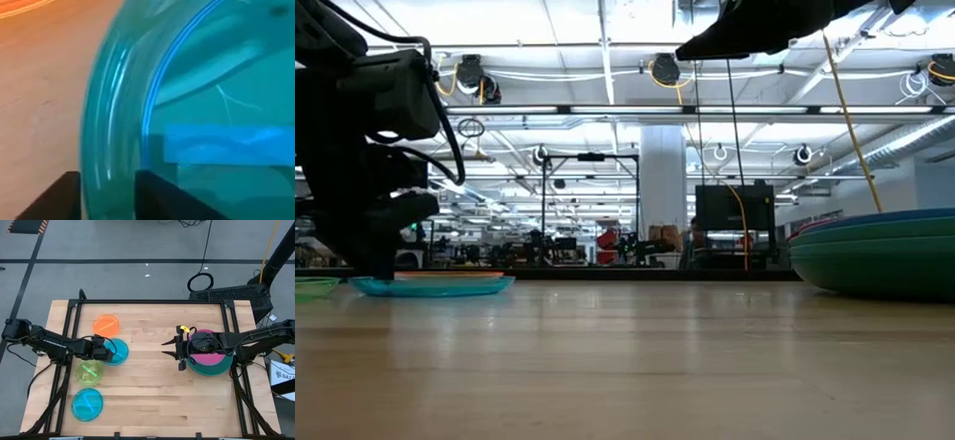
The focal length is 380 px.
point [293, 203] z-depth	11 centimeters
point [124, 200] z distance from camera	11 centimeters
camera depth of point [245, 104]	12 centimeters
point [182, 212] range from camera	8 centimeters
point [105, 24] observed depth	12 centimeters
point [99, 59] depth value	12 centimeters
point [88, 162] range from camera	11 centimeters
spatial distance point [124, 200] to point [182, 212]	3 centimeters
